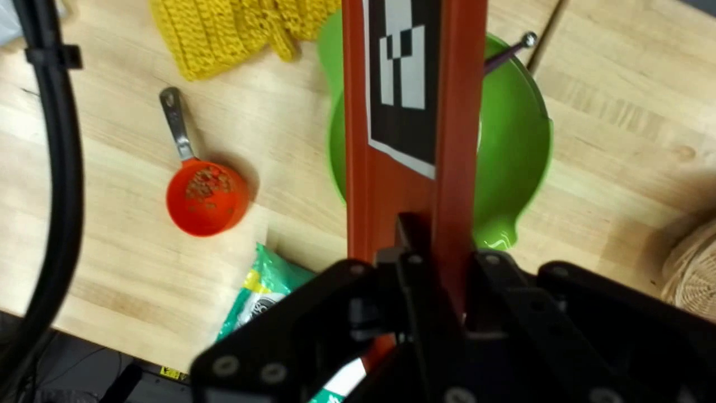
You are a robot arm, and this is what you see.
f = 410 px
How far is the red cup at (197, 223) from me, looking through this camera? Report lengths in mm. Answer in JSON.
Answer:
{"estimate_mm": 428}
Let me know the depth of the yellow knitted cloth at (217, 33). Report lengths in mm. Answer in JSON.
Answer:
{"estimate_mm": 355}
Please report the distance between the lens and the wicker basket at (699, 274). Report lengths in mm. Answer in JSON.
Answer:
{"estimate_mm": 444}
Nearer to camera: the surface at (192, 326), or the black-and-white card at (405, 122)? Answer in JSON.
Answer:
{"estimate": "black-and-white card at (405, 122)"}
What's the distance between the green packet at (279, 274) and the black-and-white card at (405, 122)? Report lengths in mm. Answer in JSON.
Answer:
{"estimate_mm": 311}
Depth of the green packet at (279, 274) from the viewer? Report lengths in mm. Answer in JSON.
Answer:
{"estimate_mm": 420}
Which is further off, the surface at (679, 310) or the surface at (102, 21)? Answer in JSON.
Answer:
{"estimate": "surface at (102, 21)"}
